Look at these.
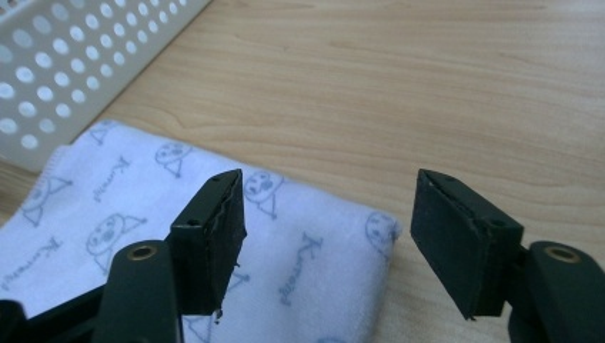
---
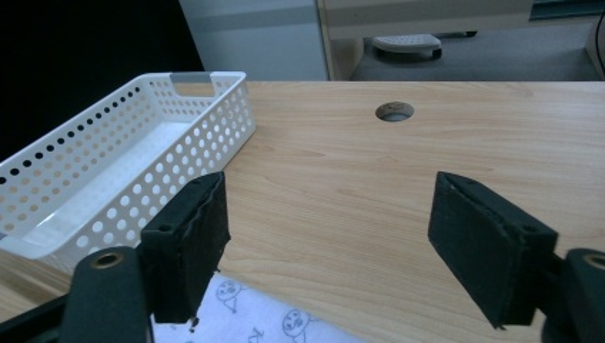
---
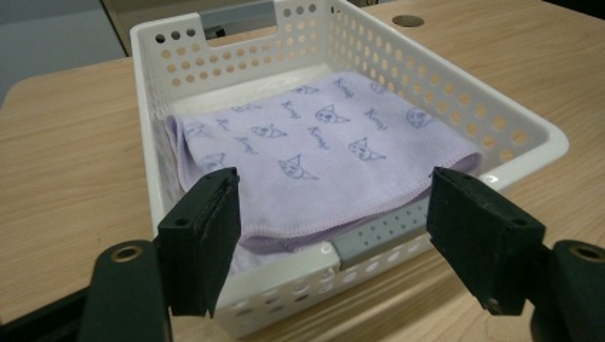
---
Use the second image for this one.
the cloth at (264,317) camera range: 20.9 cm
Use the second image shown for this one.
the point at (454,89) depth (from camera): 41.8 cm
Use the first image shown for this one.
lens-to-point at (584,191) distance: 13.7 cm
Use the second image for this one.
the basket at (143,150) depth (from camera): 46.3 cm
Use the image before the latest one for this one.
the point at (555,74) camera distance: 136.5 cm
